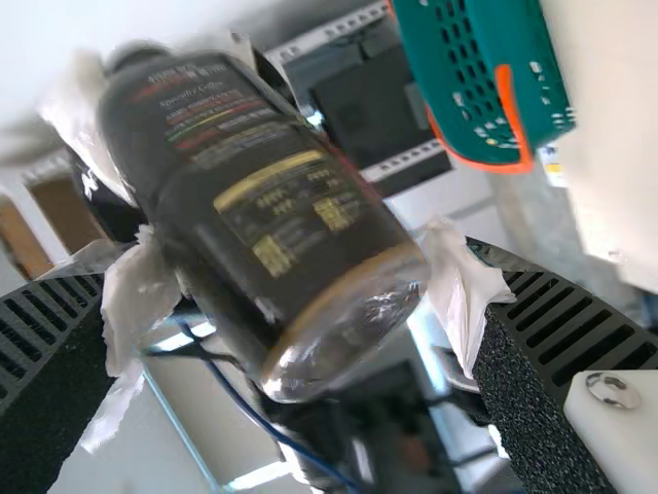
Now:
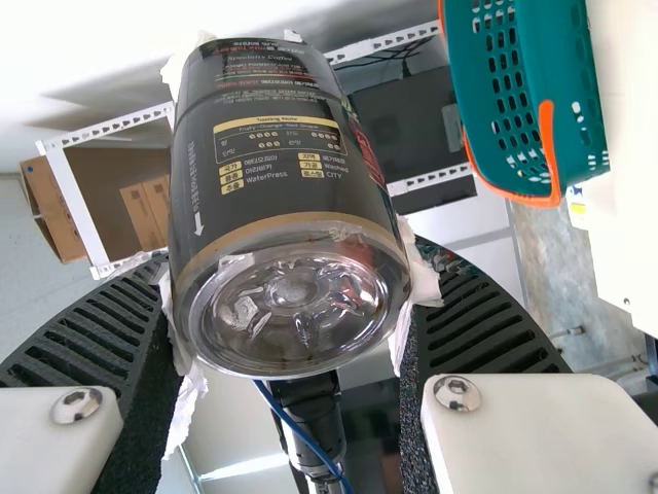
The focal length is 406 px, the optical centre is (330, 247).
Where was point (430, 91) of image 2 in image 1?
[390, 71]
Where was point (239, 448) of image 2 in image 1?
[259, 456]
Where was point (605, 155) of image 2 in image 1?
[569, 112]
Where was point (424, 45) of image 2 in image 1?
[377, 26]
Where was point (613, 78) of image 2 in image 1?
[566, 31]
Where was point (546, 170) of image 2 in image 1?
[514, 135]
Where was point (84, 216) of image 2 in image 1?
[60, 252]
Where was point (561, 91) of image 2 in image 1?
[516, 51]
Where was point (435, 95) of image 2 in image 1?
[395, 75]
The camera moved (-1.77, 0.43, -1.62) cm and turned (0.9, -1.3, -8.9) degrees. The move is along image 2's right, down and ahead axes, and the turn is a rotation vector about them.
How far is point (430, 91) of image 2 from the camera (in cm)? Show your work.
Same point in image 1: (390, 71)
Lens distortion: small
Without the rotation = (390, 71) rotated by (-0.9, 1.3, 8.9) degrees = (425, 90)
Parallax in x = 425 - 430 = -5 px, too small to triangulate
Depth by eye ~ 107.2 cm
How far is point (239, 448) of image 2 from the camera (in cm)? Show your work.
Same point in image 1: (259, 456)
Lens distortion: small
Without the rotation = (259, 456) rotated by (-0.9, 1.3, 8.9) degrees = (236, 450)
Parallax in x = 236 - 239 = -3 px, too small to triangulate
Depth by eye ~ 279.8 cm
